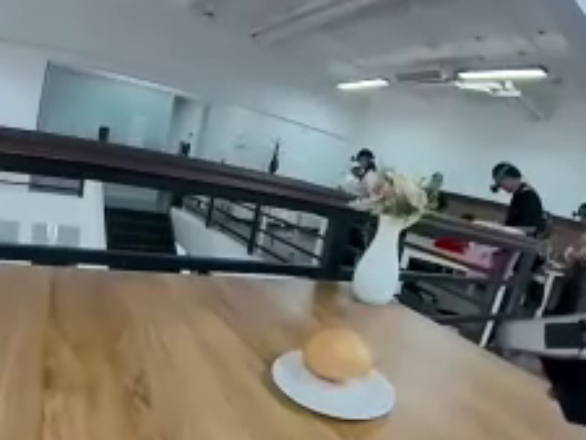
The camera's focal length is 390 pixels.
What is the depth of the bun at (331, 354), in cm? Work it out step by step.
Physical span: about 8.2 cm
Endpoints: (303, 354), (371, 354)
Span in pixels = 371 - 303 = 68 px
Distance = focal length * physical span / span in pixels = 390 * 8.2 / 68 = 47.0 cm
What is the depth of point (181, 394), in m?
0.385
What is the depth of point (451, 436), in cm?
41.4
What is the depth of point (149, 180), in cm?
78.9
